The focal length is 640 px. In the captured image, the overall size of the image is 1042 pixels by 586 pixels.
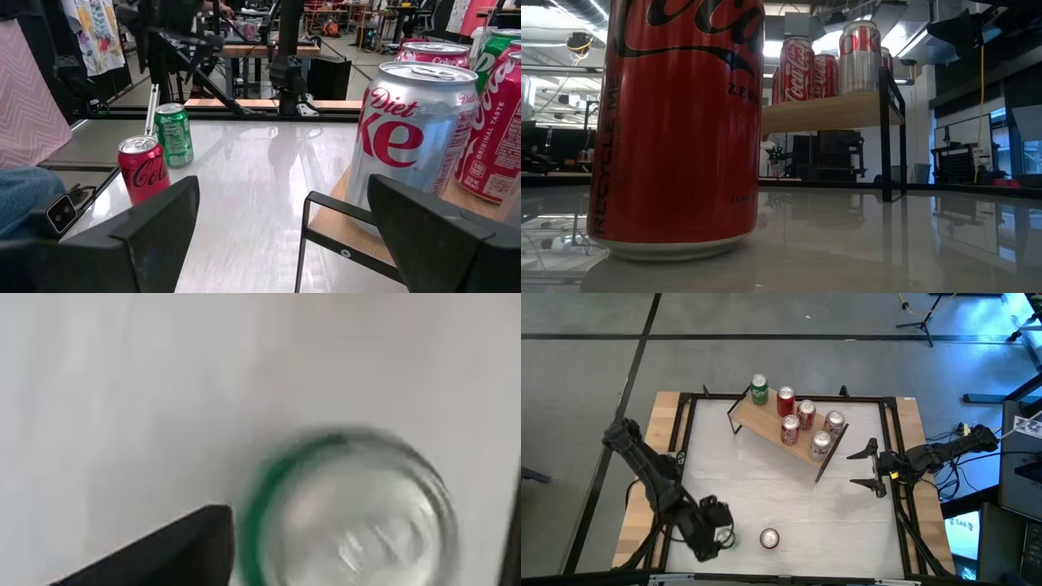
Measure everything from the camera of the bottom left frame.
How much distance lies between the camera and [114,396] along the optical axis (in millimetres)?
304

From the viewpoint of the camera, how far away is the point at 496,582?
32.8 cm

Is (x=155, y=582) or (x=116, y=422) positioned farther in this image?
(x=116, y=422)

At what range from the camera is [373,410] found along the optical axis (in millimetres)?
319

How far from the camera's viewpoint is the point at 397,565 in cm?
18.2

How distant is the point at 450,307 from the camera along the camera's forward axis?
0.321 m

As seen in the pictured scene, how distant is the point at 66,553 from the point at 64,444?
0.158 feet

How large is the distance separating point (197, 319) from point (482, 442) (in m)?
0.157

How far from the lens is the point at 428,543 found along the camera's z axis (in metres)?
0.185

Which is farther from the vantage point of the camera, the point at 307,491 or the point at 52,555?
the point at 52,555

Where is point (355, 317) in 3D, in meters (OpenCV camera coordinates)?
(0.048, -0.061, 0.317)

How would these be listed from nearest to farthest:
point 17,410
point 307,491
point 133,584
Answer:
point 133,584, point 307,491, point 17,410

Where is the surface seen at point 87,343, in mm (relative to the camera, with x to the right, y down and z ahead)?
(-75, -43, 302)

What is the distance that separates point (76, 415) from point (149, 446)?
3.4 centimetres

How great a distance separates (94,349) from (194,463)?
0.224ft

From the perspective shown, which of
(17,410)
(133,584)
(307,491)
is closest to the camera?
(133,584)

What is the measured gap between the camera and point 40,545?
0.987 feet

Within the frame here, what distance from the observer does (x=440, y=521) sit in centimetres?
18.6

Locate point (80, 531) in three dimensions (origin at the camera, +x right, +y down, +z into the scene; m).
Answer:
(-0.078, 0.041, 0.303)

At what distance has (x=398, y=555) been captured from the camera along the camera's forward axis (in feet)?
0.597

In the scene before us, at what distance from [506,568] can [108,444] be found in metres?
0.203

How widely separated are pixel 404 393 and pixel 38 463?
0.173m

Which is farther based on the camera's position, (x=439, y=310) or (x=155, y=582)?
(x=439, y=310)
